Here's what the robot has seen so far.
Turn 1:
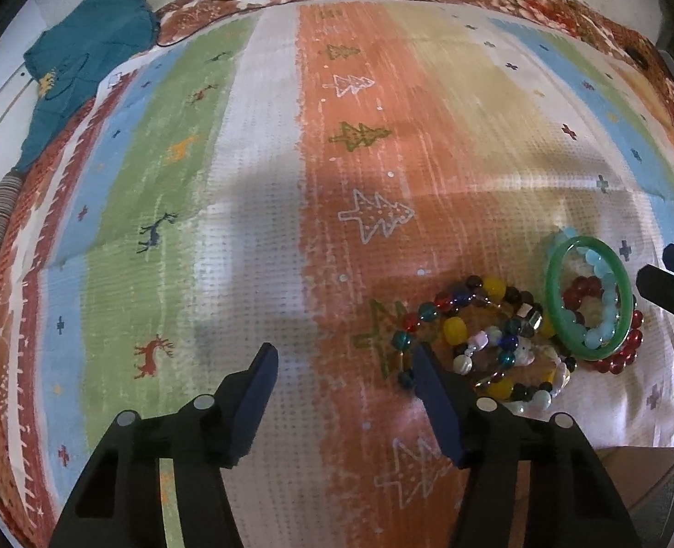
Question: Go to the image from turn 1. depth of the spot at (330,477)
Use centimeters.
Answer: roughly 10.6 cm

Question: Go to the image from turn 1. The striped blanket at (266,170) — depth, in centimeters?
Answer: roughly 17.1 cm

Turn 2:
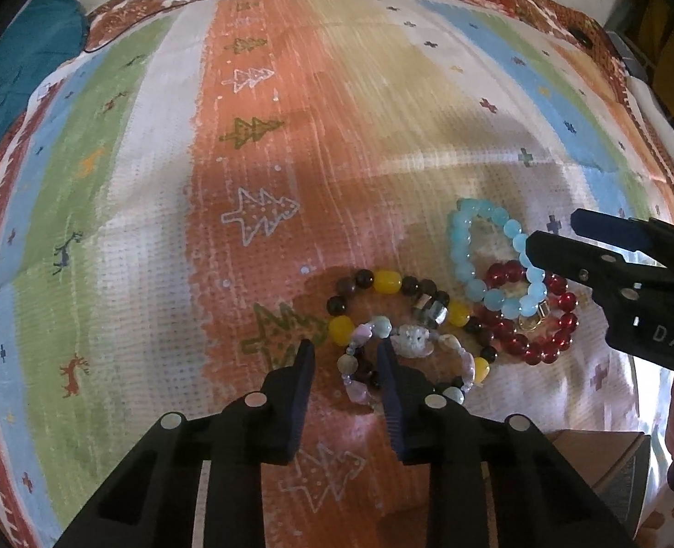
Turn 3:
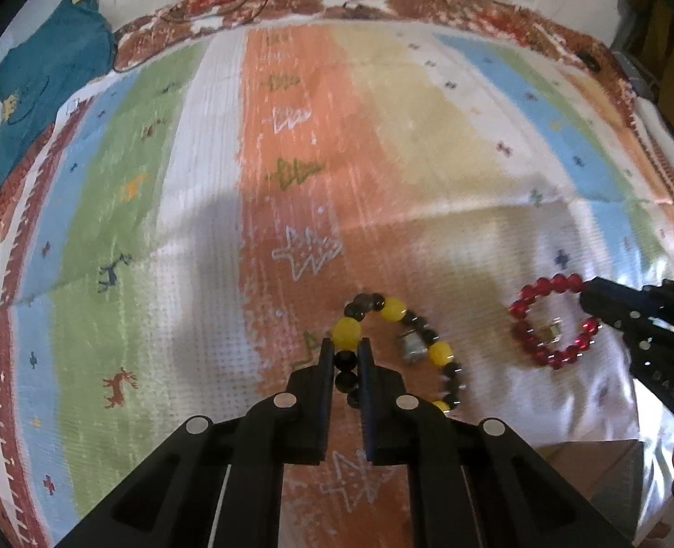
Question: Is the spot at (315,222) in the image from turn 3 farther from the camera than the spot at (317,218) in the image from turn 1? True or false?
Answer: true

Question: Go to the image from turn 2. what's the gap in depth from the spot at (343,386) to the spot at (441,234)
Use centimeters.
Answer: roughly 2.5 cm

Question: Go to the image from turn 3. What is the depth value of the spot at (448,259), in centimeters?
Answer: roughly 17.3 cm

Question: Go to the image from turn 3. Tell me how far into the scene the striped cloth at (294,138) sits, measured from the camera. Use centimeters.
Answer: roughly 21.0 cm

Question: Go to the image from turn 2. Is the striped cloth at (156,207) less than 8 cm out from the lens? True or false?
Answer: false

